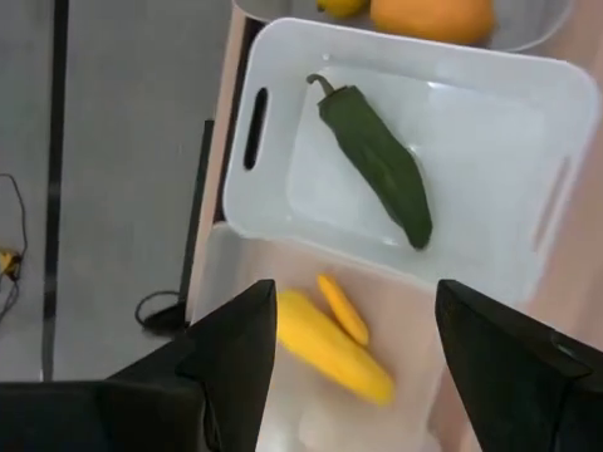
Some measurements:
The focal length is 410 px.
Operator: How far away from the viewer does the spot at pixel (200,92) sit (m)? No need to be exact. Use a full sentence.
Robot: In this image, the depth of the spot at pixel (200,92) is roughly 1.36 metres.
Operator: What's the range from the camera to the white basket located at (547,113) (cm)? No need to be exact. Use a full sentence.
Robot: The z-distance from the camera to the white basket located at (547,113) is 25 centimetres.
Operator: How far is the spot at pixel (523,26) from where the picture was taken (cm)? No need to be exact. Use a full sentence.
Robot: The spot at pixel (523,26) has a depth from the camera of 26 centimetres.
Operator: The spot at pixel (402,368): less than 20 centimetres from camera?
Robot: no
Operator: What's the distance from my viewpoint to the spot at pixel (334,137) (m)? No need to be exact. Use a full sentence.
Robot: The distance from the camera to the spot at pixel (334,137) is 0.32 metres.
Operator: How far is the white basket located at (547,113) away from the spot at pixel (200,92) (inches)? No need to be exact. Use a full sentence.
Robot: The straight-line distance between the white basket located at (547,113) and the spot at pixel (200,92) is 50 inches.
